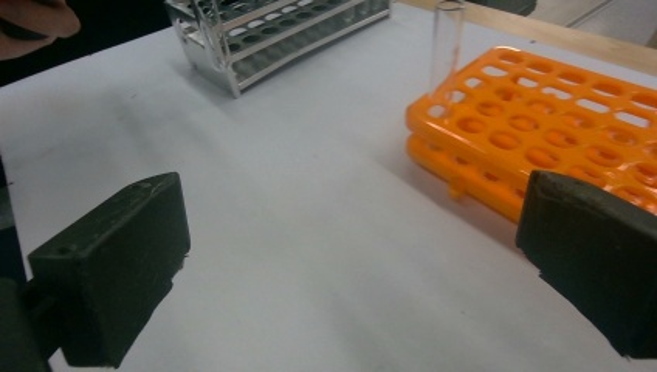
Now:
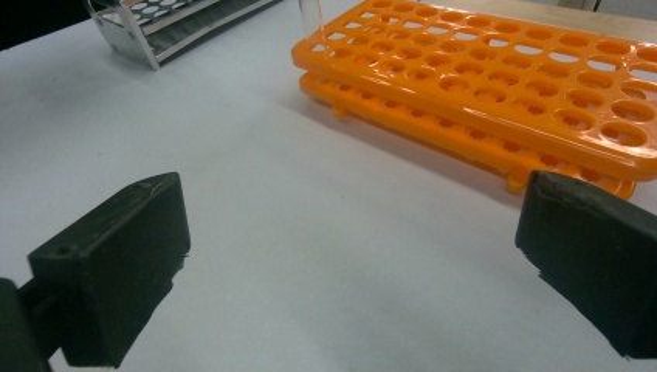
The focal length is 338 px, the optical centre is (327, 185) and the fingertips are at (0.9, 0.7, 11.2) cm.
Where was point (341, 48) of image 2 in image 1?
[460, 113]
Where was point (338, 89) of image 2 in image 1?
[455, 161]
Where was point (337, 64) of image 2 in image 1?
[453, 132]
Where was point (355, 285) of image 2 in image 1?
out of view
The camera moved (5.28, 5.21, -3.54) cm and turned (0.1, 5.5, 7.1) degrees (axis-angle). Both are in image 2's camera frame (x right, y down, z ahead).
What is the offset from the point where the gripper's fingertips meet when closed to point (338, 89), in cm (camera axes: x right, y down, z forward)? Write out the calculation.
In image 1: (455, 161)
Lens distortion: small
Without the rotation = (455, 161) rotated by (-0.1, -5.5, -7.1) degrees = (415, 149)
Shift in x = 415 - 338 = 77 px
Pixels from centre = 415 - 327 = 88 px
Depth = (focal length * move right - pixels from centre * move ahead) / shift = (338 * 5.28 - 88 * (-3.54)) / 77 = (1784.64 - (-311.52)) / 77 = 2096.16 / 77 = 27.2 cm
Right of the camera = (x - centre x) * depth / focal length = (338 - 327) * 27.2 / 338 = 0.9 cm
Down from the camera = (y - centre y) * depth / focal length = (89 - 185) * 27.2 / 338 = -7.7 cm
From the fingertips = (right, down, depth) - fingertips = (0.9, -7.7, 27.2) - (0.9, 0.7, 11.2) = (0.0, -8.4, 16.0) cm
Between the fingers? no
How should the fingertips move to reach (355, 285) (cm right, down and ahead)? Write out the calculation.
In image 1: out of view, so can't triangulate
Depth by eye ~ 18.2 cm
Right of the camera = (x - centre x) * depth / focal length = (355 - 327) * 18.2 / 338 = 1.5 cm
Down from the camera = (y - centre y) * depth / focal length = (285 - 185) * 18.2 / 338 = 5.4 cm
From the fingertips = (right, down, depth) - fingertips = (1.5, 5.4, 18.2) - (0.9, 0.7, 11.2) = (0.6, 4.7, 7.0) cm
Between the fingers? no
